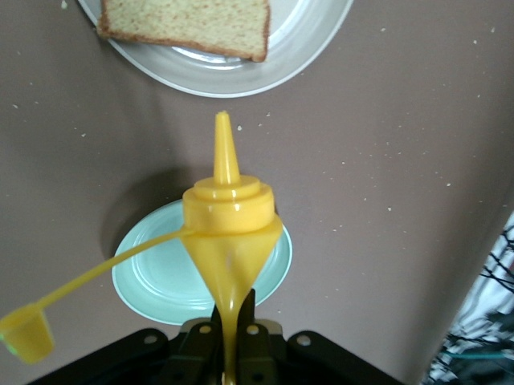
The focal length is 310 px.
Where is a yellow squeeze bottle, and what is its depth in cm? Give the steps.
Location: (233, 222)
Opposite edges: (191, 258), (282, 231)
Size in pixels = sqrt((282 - 191)^2 + (258 - 231)^2) = 95 px
Real size ≈ 3.8 cm
Distance = focal length * real size / size in pixels = 310 * 3.8 / 95 = 12.4 cm
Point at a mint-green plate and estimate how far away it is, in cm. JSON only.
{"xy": [159, 284], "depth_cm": 36.8}
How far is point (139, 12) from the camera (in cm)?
19.5
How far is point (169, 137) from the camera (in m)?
0.282
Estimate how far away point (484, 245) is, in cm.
51.9
